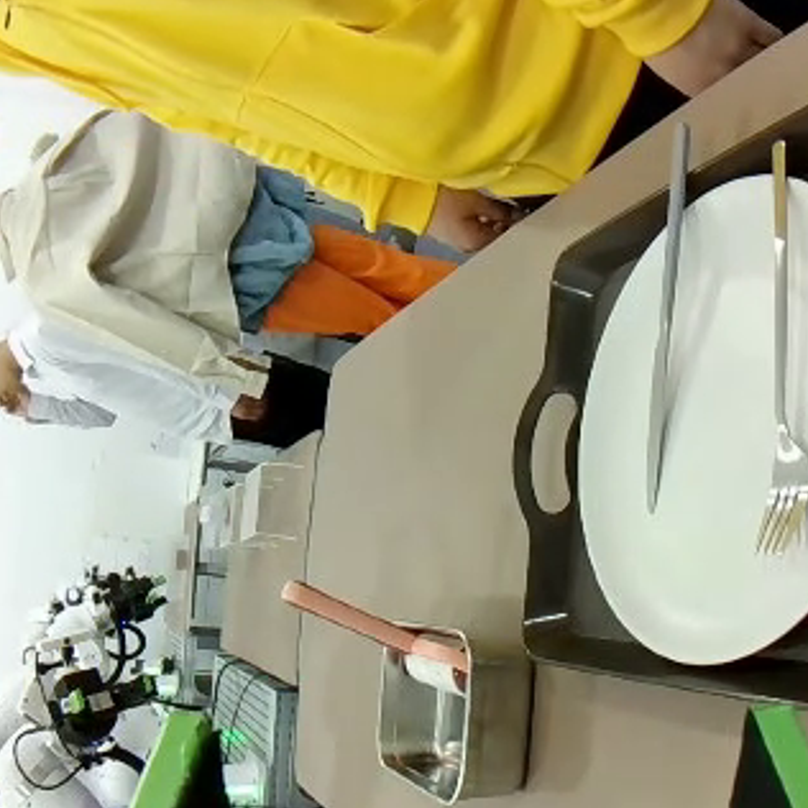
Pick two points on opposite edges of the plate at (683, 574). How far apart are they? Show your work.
Actual size ≈ 23.1 cm
Edge pixels: (698, 663), (772, 224)
Size in pixels = √((772 - 698)² + (663 - 224)²) = 445 px
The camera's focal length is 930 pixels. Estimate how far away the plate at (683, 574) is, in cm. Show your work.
Depth = focal length · actual size / size in pixels = 930 · 23.1 / 445 = 48.3 cm
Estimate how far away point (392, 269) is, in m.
2.260
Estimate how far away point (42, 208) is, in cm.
179.5
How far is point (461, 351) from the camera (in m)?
0.880
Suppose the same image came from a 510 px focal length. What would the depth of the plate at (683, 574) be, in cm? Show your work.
Depth = focal length · actual size / size in pixels = 510 · 23.1 / 445 = 26.5 cm
